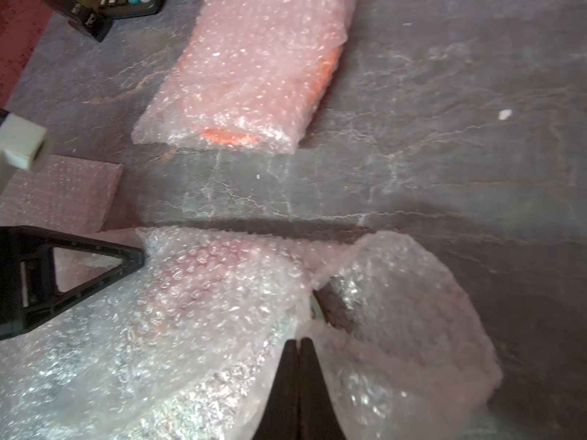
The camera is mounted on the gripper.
Q: Where along the depth axis is the spot at pixel (390, 150), counting from the camera?
A: 17.1 centimeters.
Q: Ranking the spot at pixel (485, 422) and the spot at pixel (202, 33) by distance from the camera, which comes out farther?
A: The spot at pixel (202, 33).
Q: which one closer to camera, the spot at pixel (159, 28) or the spot at pixel (13, 264)?
A: The spot at pixel (13, 264).
Q: The spot at pixel (290, 173) is how far from the camera?
A: 19.4 centimeters.
